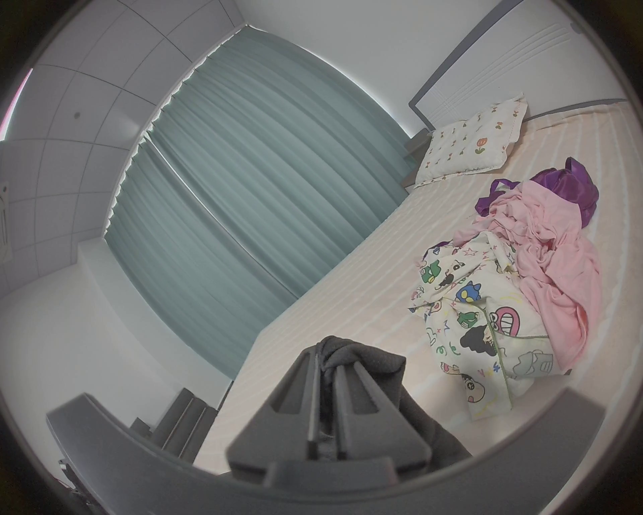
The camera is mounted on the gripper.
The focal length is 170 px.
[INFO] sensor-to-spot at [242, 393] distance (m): 0.6
